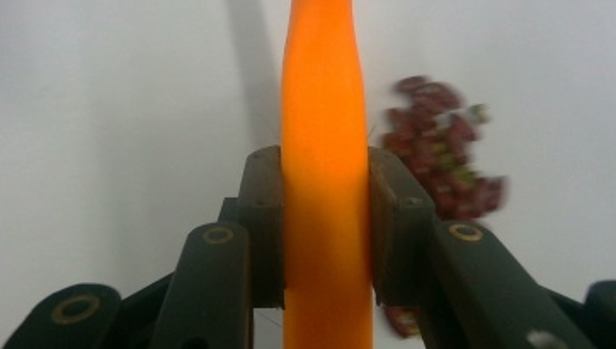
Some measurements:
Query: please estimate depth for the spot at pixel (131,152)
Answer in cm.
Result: 16.0 cm
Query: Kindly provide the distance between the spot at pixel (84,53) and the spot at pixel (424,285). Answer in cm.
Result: 17.4 cm
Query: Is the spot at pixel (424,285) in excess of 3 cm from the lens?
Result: Yes
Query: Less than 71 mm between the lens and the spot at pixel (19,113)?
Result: No
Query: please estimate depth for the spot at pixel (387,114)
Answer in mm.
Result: 166 mm
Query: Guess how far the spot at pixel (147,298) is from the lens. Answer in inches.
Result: 2.6 in
